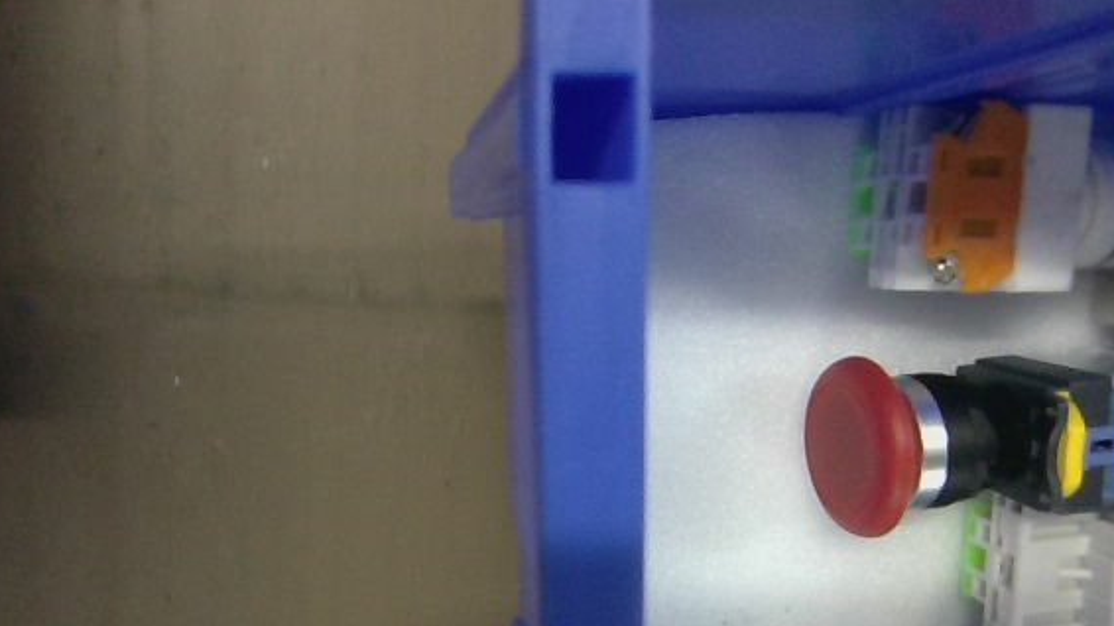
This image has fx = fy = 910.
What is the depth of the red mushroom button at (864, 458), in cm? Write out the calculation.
Actual size ≈ 4.7 cm
Edges: (864, 359), (864, 536)
Size in pixels = 536 - 359 = 177 px
Distance from the camera = focal length · actual size / size in pixels = 910 · 4.7 / 177 = 24.2 cm
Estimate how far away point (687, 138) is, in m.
0.244
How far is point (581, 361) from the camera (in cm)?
9.6
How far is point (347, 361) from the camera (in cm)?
29.8
